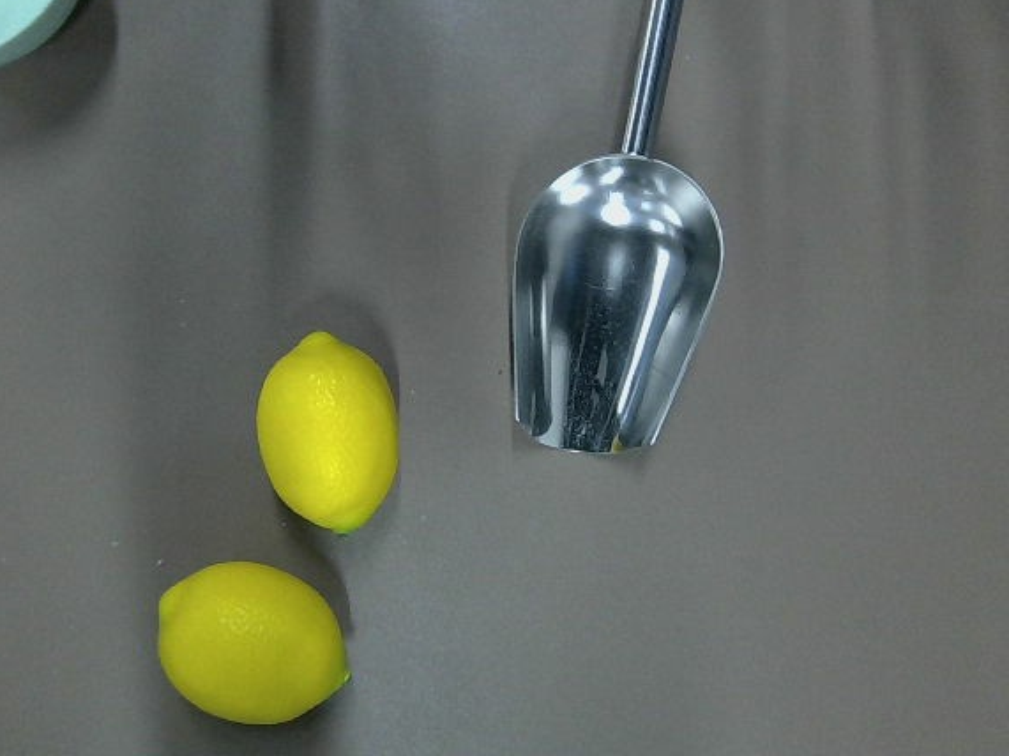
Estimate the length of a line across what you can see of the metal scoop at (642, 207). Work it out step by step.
Real span: about 8.0 cm
Endpoints: (556, 179), (719, 233)
Apparent span = sqrt((719 - 556)^2 + (233 - 179)^2) = 172 px
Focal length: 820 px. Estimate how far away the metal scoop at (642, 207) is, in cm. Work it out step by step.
Depth = focal length * real span / apparent span = 820 * 8.0 / 172 = 38.1 cm
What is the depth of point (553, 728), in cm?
41.6
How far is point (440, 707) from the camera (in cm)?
41.5
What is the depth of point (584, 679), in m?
0.42
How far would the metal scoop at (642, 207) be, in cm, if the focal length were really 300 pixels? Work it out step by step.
Depth = focal length * real span / apparent span = 300 * 8.0 / 172 = 14.0 cm
